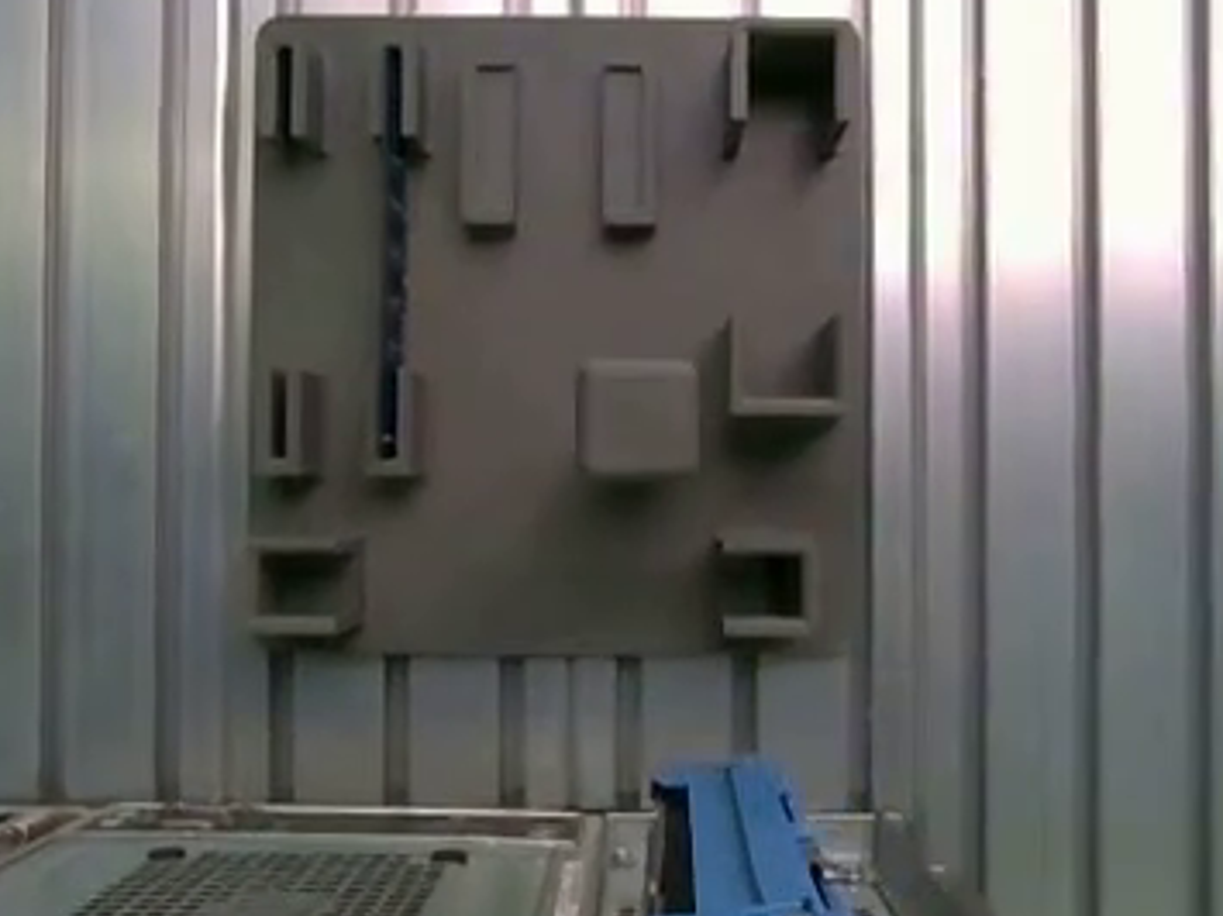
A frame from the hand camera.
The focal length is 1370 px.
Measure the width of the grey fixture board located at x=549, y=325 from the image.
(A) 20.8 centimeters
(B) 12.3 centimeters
A
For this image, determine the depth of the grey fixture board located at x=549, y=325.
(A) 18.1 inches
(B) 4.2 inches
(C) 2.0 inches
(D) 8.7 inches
A
